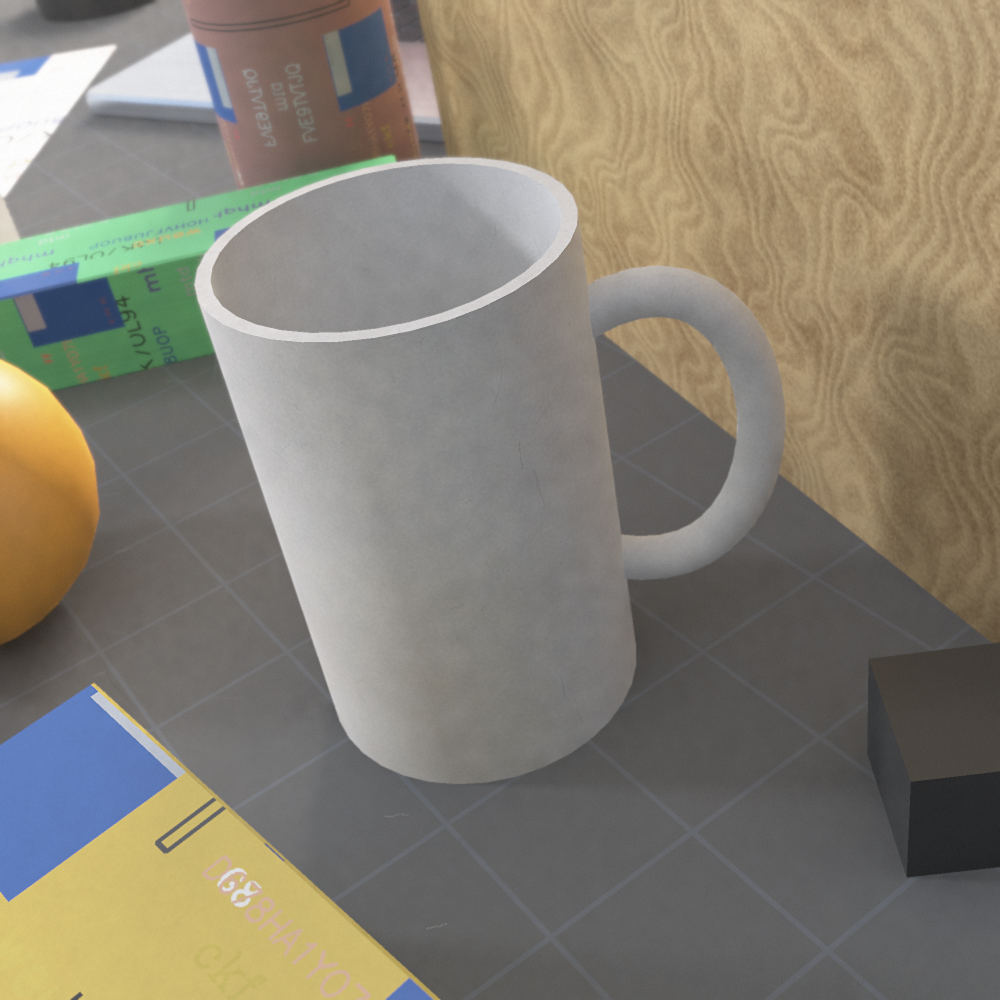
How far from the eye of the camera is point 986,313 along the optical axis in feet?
0.823

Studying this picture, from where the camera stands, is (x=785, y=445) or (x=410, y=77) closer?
(x=785, y=445)

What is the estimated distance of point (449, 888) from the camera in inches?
10.36

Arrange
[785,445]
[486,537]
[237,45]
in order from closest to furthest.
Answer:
1. [486,537]
2. [785,445]
3. [237,45]

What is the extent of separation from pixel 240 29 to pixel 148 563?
20.5 centimetres

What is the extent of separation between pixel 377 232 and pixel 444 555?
0.254 feet

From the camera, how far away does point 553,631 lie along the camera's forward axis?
26.5cm

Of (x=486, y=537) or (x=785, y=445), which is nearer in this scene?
(x=486, y=537)

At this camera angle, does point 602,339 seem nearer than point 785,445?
No

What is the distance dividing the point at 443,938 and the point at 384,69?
1.107ft

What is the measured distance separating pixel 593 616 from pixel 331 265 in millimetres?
93

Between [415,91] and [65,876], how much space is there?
0.472 metres

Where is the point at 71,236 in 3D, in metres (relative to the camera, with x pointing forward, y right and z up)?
(0.460, -0.150, 0.092)

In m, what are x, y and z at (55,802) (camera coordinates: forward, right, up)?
(0.202, -0.068, -0.046)

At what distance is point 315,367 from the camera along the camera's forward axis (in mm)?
222

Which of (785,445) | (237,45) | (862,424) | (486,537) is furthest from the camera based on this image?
(237,45)

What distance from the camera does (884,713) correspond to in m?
0.248

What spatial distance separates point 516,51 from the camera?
400 millimetres

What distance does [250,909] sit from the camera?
18.0cm

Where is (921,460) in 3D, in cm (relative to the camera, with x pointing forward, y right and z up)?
(28.9, 9.3, 0.9)

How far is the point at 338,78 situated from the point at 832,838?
0.329 metres

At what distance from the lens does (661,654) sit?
12.03 inches

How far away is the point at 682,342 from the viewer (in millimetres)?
374
